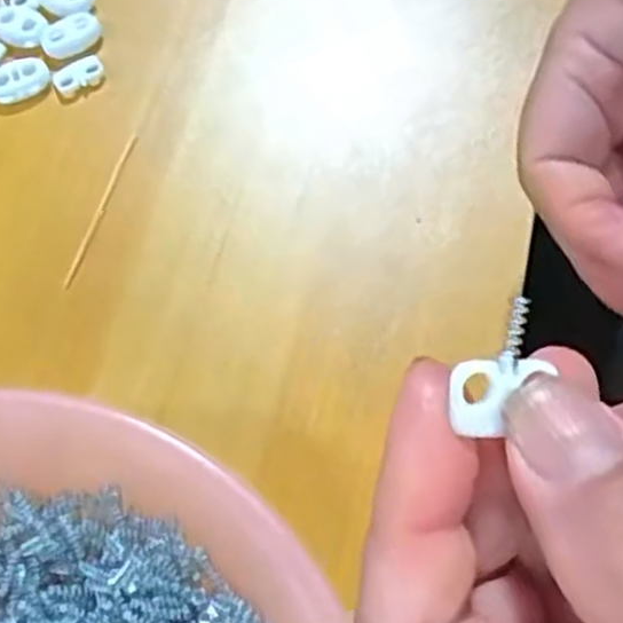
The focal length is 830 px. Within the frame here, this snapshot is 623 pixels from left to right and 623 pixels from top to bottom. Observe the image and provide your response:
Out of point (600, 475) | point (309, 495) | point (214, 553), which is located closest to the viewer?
point (600, 475)

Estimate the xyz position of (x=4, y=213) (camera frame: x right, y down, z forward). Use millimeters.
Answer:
(-104, -33, 273)

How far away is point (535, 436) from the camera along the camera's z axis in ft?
0.42

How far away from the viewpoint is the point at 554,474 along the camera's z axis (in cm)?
12.3

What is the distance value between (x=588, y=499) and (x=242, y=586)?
0.10 meters

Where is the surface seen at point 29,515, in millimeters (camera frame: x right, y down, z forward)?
(-73, 53, 212)

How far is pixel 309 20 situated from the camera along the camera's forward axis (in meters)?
0.30

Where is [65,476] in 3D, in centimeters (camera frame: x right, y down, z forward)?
(-6.3, 4.2, 21.0)

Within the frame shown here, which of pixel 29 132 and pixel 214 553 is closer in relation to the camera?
pixel 214 553

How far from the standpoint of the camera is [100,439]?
205 mm

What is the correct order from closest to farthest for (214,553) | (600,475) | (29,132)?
(600,475)
(214,553)
(29,132)

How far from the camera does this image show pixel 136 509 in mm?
205

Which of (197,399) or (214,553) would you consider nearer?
(214,553)

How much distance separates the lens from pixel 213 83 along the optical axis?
29.2 centimetres

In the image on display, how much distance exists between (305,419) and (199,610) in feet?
0.20

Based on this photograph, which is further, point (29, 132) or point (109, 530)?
point (29, 132)

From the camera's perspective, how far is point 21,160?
0.920 ft

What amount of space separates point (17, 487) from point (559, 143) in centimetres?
16.2

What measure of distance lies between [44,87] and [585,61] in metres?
0.18

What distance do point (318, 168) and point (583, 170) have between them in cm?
9.3

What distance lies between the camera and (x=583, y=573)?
11.5cm

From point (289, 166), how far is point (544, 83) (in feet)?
0.30

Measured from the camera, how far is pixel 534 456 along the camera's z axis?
0.413 ft
